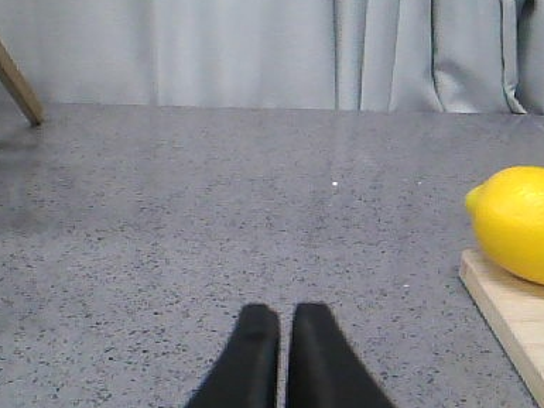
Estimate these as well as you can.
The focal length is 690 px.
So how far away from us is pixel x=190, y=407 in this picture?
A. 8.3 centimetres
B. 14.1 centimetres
A.
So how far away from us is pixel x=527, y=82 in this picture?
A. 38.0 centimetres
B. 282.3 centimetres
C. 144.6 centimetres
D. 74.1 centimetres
D.
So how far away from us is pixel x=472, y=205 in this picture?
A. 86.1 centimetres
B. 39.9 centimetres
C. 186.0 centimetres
B.
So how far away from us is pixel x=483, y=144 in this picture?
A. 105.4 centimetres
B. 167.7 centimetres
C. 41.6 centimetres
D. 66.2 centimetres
D.
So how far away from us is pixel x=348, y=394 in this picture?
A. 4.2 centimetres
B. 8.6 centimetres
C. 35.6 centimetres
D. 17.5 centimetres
B.
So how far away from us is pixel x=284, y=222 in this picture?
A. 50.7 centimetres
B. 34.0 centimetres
A.
